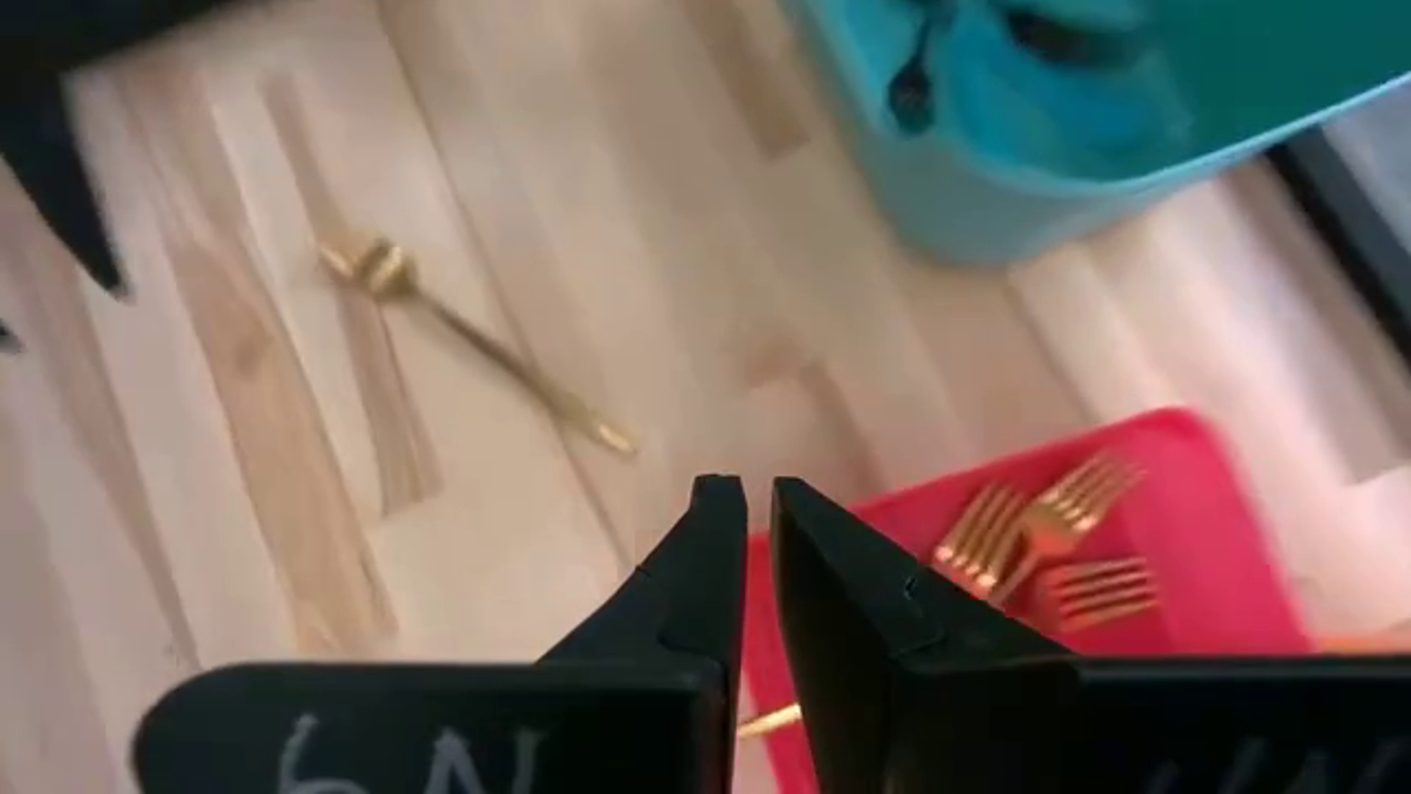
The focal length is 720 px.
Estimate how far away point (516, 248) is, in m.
0.342
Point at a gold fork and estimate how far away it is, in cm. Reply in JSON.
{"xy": [973, 554], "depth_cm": 30.0}
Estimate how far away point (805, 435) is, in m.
0.320
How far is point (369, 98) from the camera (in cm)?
35.9
